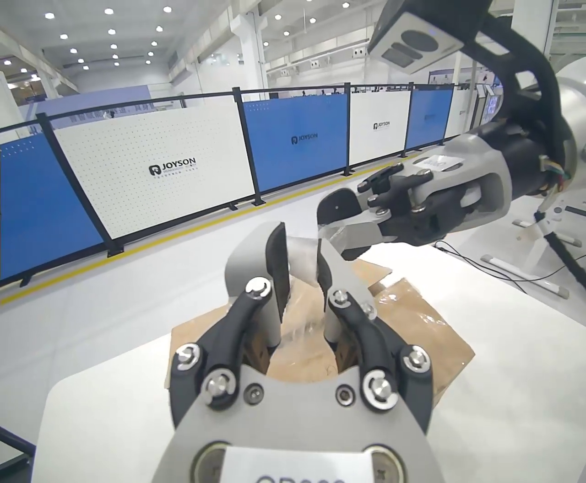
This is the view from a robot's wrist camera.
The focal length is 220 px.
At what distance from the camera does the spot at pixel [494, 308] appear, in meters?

That's 0.453 meters.

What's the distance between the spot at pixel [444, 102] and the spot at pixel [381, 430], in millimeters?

It comes to 4884 millimeters.

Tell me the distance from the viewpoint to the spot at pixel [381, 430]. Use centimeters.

The camera is 5.7 centimeters from the spot at pixel [381, 430].

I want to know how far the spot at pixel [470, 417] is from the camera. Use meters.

0.300 meters, roughly.

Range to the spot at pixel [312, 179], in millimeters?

Close to 2841 millimeters.

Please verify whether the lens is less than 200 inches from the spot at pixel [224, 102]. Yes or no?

Yes.

